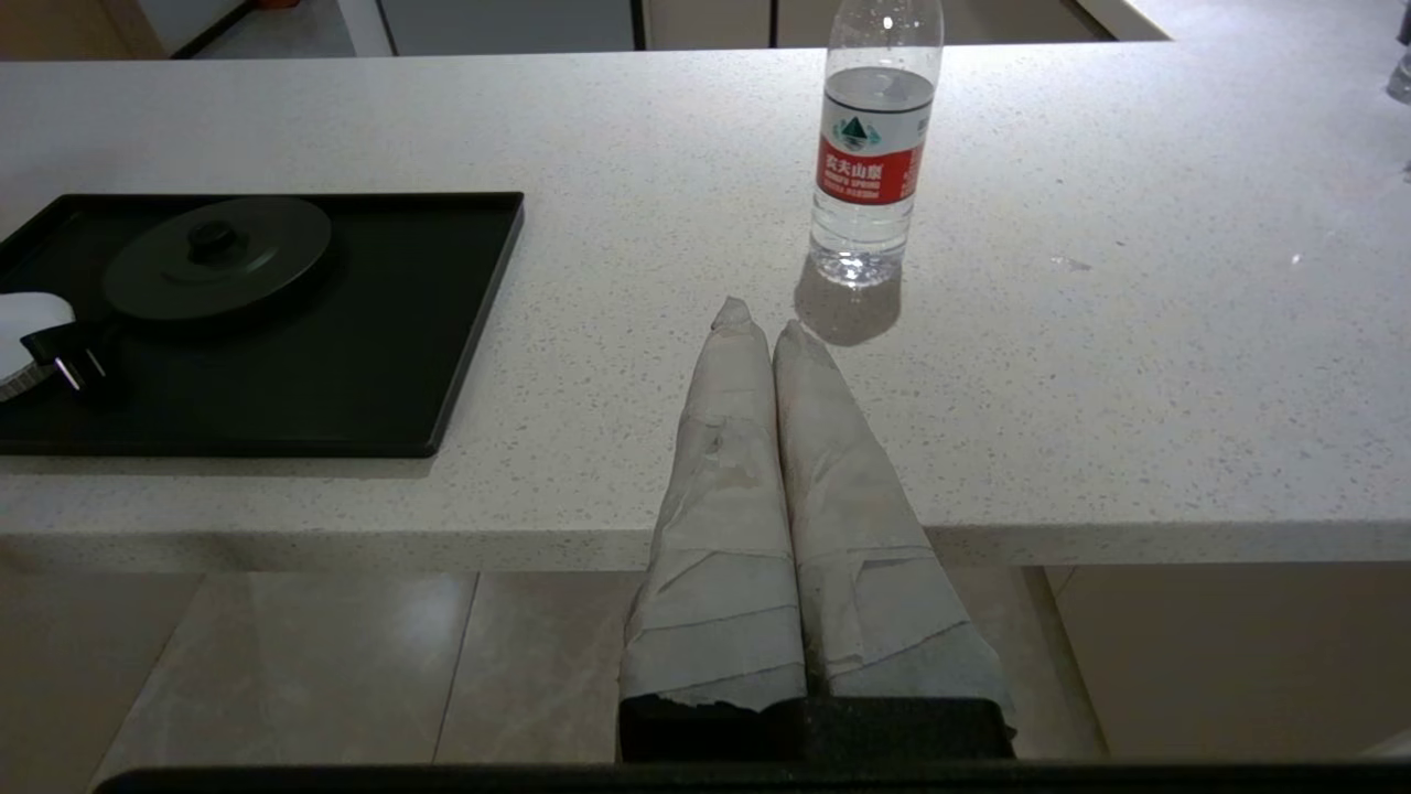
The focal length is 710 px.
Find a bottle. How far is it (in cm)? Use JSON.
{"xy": [889, 31], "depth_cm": 35.9}
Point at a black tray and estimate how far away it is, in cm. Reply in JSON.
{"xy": [325, 384], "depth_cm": 40.7}
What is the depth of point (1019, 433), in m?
0.37
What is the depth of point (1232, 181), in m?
0.53
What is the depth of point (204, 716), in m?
1.08
